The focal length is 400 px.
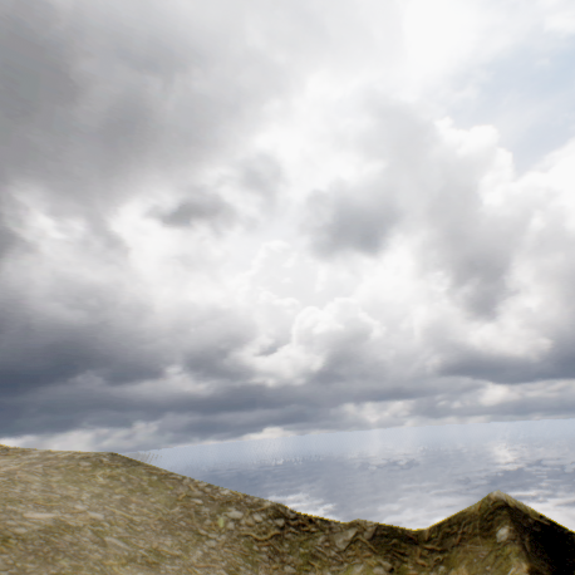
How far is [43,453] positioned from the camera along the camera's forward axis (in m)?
34.7

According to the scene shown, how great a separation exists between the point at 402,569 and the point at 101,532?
18119 millimetres

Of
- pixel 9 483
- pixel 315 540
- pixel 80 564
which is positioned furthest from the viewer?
pixel 315 540

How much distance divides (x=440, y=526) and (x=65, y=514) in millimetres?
23515

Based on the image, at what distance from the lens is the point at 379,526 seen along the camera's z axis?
27.7m

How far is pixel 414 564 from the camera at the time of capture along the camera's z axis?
24568mm

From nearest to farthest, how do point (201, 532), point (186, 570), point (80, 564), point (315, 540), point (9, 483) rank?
point (80, 564), point (186, 570), point (9, 483), point (201, 532), point (315, 540)

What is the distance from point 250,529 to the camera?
26818mm

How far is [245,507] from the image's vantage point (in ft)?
95.1

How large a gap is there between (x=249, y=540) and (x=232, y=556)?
261 cm

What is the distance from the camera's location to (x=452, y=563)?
77.5 ft

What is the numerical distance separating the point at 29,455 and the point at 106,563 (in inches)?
874

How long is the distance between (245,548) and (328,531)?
6.37 m

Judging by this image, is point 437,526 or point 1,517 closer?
point 1,517

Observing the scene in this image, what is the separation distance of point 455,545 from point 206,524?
16526mm

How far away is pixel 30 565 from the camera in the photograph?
1498 cm

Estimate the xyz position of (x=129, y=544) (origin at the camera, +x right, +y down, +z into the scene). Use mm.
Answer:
(-7860, 13172, 20077)

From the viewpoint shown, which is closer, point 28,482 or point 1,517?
point 1,517

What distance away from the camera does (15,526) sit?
17.4 m

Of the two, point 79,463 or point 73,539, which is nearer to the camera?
point 73,539

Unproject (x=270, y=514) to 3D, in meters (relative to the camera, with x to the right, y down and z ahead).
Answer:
(-1.11, 16.98, 28.76)

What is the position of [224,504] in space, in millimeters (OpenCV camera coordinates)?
(-4540, 16283, 29094)

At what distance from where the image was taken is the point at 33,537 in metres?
16.9
